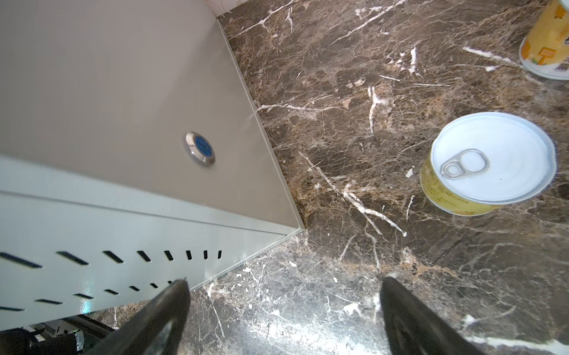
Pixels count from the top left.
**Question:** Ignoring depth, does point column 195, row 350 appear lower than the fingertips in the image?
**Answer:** yes

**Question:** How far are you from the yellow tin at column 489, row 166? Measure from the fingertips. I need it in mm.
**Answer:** 189

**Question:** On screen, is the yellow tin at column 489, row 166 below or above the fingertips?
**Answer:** above

